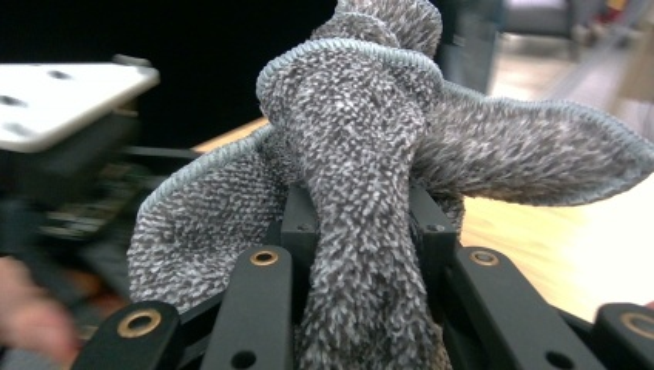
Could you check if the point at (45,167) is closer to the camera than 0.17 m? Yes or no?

yes

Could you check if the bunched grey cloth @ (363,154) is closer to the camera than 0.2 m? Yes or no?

yes

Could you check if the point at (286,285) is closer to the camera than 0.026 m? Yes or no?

no

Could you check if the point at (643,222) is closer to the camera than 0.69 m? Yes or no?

yes

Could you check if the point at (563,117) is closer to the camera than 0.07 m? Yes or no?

no

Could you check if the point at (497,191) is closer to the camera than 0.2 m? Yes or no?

yes

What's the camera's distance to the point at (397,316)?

0.067 m

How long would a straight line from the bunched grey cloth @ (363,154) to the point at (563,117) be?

0.073 m

